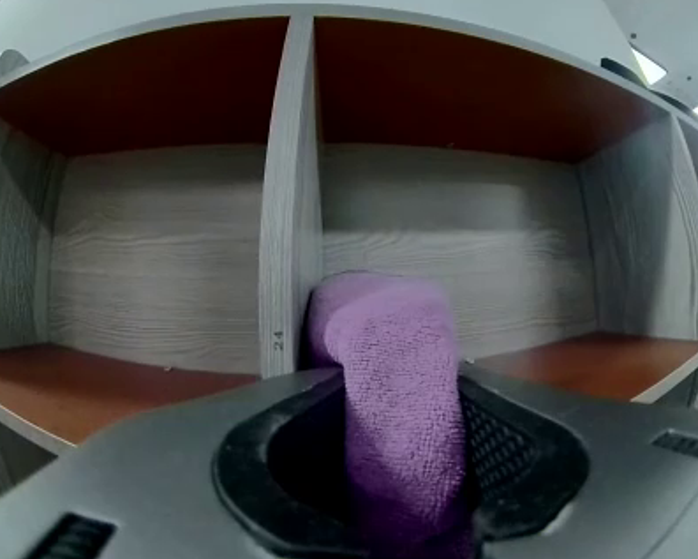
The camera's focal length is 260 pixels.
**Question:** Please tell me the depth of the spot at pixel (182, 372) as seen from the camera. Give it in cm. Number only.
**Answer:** 21.2

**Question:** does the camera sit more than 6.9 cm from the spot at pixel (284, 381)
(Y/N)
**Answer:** Y

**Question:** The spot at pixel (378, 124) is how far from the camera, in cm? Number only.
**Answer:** 19.4

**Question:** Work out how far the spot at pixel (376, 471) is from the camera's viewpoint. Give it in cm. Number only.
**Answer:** 8.2

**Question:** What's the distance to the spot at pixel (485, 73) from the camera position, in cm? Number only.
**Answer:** 12.0

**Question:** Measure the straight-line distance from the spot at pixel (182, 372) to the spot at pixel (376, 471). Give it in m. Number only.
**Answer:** 0.197

